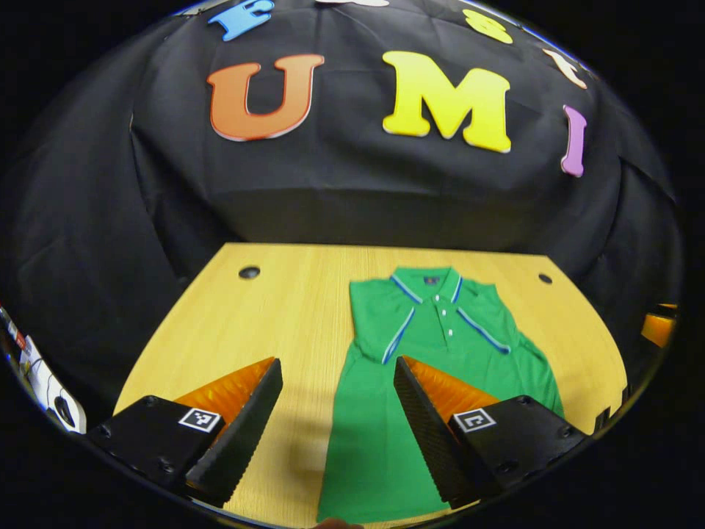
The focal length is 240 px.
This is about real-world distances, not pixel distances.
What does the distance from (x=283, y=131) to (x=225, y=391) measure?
0.577m

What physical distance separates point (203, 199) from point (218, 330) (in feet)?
1.380

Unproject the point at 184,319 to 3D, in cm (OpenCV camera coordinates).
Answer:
(-33.3, 12.4, 36.9)

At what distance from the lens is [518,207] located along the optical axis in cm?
53.7

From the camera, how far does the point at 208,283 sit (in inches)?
18.84

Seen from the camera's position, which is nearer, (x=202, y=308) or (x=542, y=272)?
(x=202, y=308)

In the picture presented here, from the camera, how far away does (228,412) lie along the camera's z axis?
72 mm

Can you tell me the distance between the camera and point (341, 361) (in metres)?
0.331

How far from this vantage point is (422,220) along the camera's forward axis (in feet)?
1.937

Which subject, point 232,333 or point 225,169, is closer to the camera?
point 232,333

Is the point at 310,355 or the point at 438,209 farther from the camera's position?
the point at 438,209

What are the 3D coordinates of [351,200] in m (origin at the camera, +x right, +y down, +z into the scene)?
(-0.002, -0.179, 0.563)

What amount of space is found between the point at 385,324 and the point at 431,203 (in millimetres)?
365

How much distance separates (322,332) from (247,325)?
0.456 feet

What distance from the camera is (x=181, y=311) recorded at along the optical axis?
1.271 ft

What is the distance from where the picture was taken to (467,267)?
1.897 ft

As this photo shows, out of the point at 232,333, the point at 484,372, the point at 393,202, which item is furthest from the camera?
the point at 393,202

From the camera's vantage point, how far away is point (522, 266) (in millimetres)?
589

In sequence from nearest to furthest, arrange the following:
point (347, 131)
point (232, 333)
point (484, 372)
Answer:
point (484, 372), point (232, 333), point (347, 131)

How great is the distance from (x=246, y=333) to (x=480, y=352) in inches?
16.21

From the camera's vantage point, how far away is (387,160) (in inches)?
19.65

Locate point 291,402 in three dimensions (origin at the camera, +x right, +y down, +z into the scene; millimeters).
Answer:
(-81, 212, 260)

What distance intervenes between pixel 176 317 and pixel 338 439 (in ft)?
1.295
